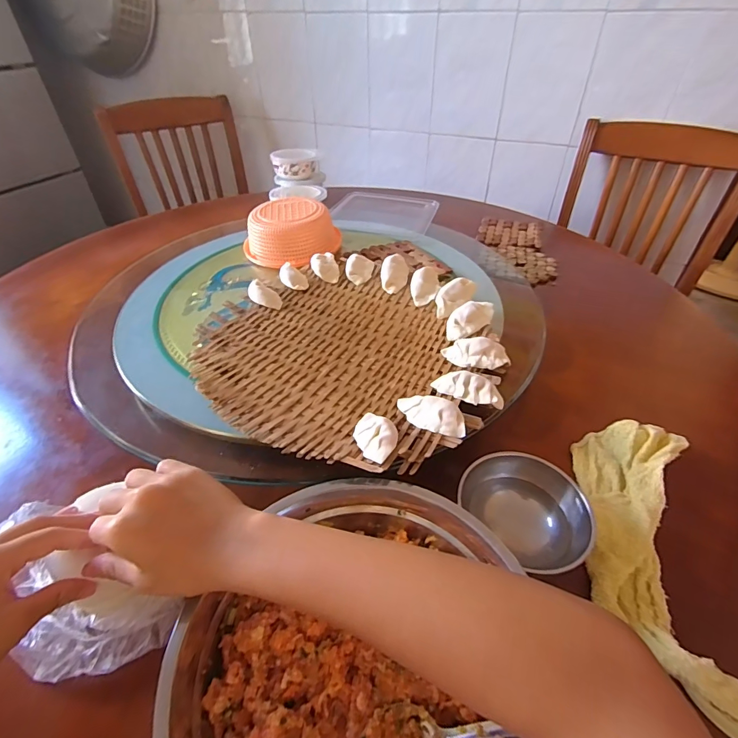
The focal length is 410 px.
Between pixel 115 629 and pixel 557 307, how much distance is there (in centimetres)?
70.2

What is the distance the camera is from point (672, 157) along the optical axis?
1.037 metres

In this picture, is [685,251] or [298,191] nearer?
[298,191]

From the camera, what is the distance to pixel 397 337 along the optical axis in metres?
0.535

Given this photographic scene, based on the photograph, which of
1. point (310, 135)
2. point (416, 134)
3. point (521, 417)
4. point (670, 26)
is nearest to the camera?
point (521, 417)

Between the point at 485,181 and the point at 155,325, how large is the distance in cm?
112.0

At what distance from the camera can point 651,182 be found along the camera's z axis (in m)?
1.083

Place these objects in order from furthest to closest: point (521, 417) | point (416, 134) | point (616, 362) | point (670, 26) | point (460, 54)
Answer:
point (416, 134) > point (460, 54) > point (670, 26) > point (616, 362) > point (521, 417)

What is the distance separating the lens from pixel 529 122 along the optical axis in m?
1.161

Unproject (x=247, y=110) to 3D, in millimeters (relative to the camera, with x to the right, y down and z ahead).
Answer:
(-437, -927, 1457)

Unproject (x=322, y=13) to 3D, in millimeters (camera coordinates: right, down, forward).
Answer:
(-138, -1046, 1195)

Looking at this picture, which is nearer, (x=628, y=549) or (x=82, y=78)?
(x=628, y=549)

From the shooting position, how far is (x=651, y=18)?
94.1cm

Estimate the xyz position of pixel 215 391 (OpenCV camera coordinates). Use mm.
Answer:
(-160, 23, 423)

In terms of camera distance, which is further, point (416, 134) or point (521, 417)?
point (416, 134)

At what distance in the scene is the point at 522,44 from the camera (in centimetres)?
105.8

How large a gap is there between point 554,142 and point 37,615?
4.646 ft

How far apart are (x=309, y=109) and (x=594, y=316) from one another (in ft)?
3.960

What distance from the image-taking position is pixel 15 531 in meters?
0.264

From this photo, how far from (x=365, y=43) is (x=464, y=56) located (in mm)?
299

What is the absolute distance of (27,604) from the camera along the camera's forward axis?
24.7 centimetres

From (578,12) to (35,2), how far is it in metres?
1.672

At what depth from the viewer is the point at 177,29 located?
142.3 centimetres
